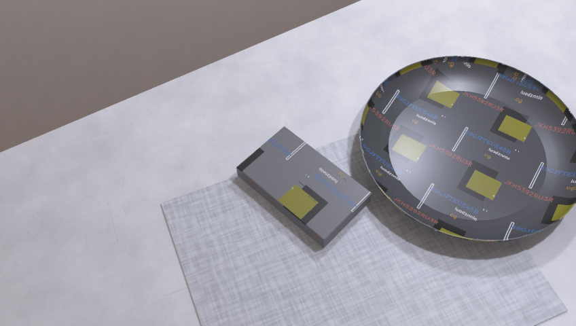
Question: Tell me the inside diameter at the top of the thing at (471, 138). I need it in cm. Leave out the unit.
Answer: 21

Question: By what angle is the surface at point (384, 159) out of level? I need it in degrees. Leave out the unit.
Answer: 21

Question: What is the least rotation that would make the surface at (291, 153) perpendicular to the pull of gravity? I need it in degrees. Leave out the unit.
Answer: 0

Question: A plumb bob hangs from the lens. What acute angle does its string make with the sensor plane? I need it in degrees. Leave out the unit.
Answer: 57

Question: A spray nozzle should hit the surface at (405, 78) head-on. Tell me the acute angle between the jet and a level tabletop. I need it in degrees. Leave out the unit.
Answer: 51

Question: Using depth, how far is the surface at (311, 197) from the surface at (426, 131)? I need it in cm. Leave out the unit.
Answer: 15

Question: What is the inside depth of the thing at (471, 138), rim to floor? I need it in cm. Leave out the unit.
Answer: 2

